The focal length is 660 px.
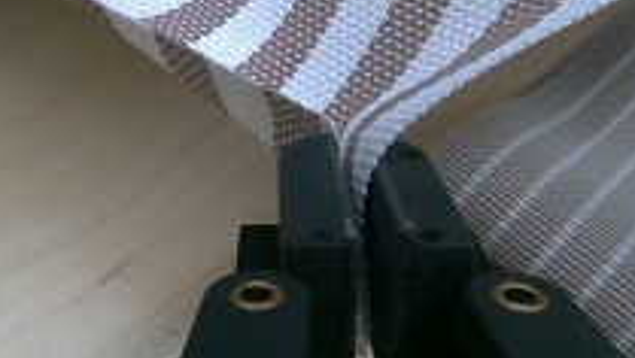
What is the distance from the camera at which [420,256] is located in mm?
77

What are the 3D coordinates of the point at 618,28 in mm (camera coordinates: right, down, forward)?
(118, -60, 262)

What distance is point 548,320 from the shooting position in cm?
6.9

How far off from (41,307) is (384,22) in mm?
123

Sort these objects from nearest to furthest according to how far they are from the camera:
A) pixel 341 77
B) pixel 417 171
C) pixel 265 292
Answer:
1. pixel 265 292
2. pixel 417 171
3. pixel 341 77

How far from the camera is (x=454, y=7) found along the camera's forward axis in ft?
0.489

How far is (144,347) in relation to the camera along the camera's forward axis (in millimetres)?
180

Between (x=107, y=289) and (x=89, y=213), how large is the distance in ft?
0.089

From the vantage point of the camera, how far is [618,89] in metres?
0.242

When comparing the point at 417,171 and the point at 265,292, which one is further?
the point at 417,171

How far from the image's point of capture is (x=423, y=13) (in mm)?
154

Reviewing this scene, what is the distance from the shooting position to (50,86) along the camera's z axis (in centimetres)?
23.1

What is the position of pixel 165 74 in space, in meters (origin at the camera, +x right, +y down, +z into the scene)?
(-0.056, -0.038, 0.237)

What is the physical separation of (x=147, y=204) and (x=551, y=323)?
0.157 m

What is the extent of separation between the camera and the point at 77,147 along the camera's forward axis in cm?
21.7

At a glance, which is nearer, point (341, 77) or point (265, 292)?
point (265, 292)

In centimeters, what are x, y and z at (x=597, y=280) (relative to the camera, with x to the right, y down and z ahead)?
(6.8, 2.5, 16.6)

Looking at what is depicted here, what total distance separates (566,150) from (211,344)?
0.163 meters

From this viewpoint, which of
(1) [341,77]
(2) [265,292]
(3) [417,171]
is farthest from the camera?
(1) [341,77]

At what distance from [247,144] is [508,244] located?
3.59 inches

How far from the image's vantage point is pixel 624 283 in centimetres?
16.5

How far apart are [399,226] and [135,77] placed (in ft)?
0.577
